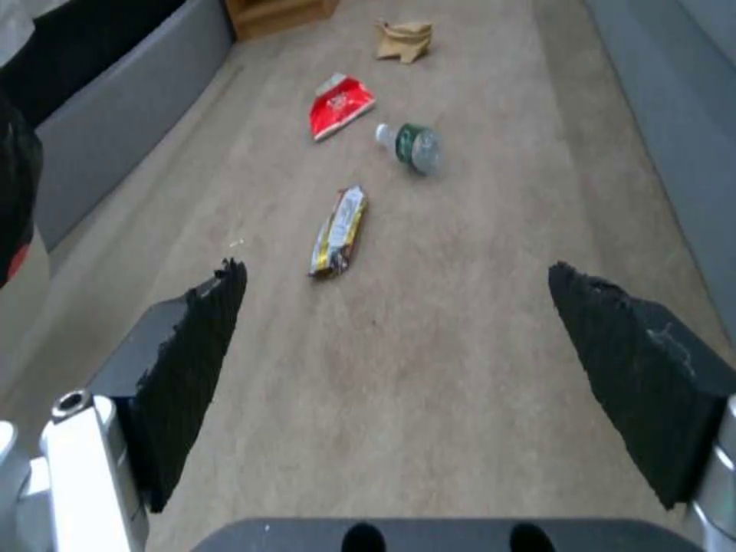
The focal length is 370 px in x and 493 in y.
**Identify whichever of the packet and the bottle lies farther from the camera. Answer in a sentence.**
Out of the packet and the bottle, the one further from the camera is the packet.

